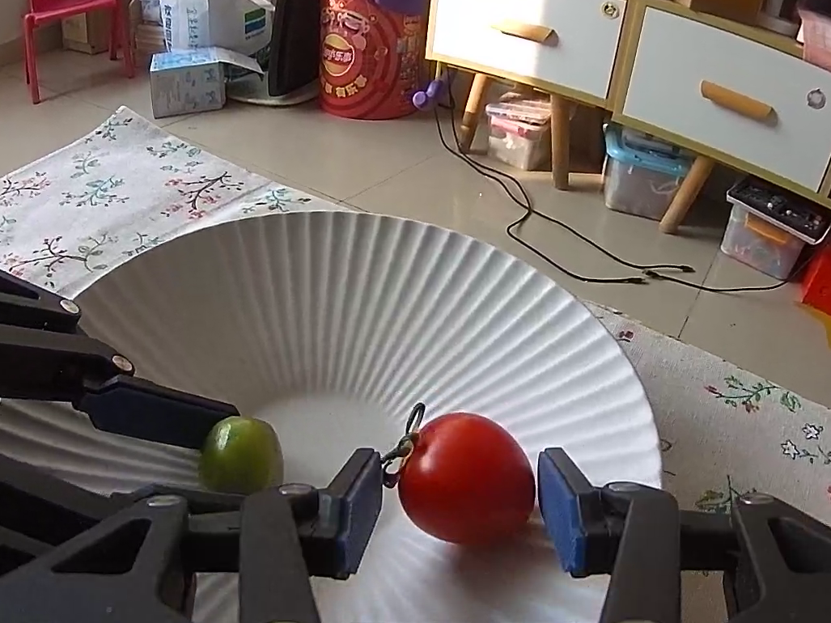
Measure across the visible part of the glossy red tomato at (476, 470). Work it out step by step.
Real size ≈ 3.2 cm
Endpoints: (442, 540), (499, 425)
Apparent size = √((499 − 442)² + (540 − 425)²) = 128 px
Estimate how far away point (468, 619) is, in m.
0.139
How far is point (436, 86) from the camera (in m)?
1.162
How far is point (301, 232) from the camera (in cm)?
24.4
